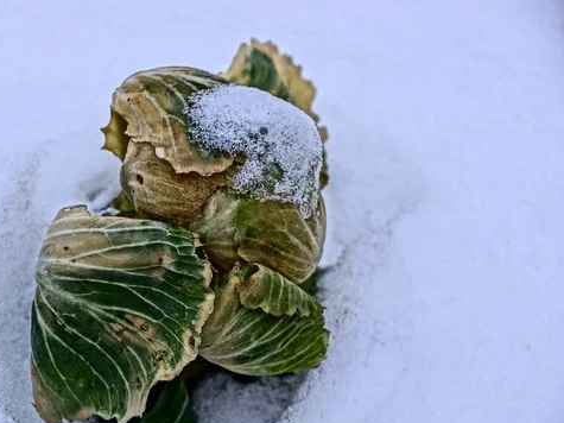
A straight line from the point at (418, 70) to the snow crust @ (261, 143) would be 28.0 cm long.
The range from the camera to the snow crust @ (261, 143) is 76.8 cm.
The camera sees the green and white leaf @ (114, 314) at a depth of 74.3 cm.
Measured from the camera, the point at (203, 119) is 76.4 cm away.
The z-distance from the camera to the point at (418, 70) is 99.3 cm.
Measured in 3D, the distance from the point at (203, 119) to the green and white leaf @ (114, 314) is 14.1 cm.
